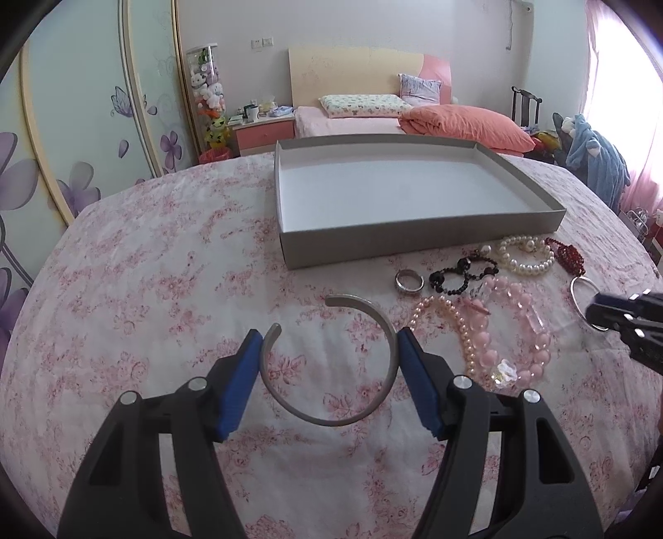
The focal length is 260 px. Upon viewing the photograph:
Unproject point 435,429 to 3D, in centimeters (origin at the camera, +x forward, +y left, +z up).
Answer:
(6.2, -3.2, -4.9)

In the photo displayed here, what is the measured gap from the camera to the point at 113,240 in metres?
0.230

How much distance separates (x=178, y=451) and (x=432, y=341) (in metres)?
0.145

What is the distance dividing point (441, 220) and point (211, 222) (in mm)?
214

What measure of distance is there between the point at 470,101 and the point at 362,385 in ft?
9.856

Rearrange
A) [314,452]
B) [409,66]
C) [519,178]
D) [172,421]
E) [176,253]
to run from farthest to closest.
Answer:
[409,66] → [519,178] → [176,253] → [314,452] → [172,421]

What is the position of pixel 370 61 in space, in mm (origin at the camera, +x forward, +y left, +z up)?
(1586, -336, 1746)

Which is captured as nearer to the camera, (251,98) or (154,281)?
(154,281)

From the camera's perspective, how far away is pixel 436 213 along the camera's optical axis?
0.779 feet

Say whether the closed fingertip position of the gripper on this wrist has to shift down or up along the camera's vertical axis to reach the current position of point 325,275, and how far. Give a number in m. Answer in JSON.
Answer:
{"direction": "up", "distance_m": 0.031}

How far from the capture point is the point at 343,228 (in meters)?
0.167

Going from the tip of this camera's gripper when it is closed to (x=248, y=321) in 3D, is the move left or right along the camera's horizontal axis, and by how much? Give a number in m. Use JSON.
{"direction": "left", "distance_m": 0.054}

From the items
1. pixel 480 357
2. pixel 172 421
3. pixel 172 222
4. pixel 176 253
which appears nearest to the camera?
pixel 172 421

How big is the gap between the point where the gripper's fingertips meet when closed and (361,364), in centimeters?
2.7

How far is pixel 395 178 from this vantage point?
28.7 cm

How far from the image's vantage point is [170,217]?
251mm

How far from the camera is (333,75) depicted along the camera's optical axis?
163.9 cm

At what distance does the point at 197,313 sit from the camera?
162mm

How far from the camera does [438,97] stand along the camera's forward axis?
1.774m

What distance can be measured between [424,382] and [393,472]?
0.209 feet

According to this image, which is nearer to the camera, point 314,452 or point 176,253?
point 314,452

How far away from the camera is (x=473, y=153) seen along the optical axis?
34.5cm

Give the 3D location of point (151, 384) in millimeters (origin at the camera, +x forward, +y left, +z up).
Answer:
(122, 116, -74)

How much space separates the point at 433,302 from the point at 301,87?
2.150 m

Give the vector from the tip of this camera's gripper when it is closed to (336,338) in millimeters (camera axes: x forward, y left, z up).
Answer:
(20, -4, -6)

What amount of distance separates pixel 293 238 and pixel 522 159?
553 mm

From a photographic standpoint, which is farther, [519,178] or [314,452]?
[519,178]
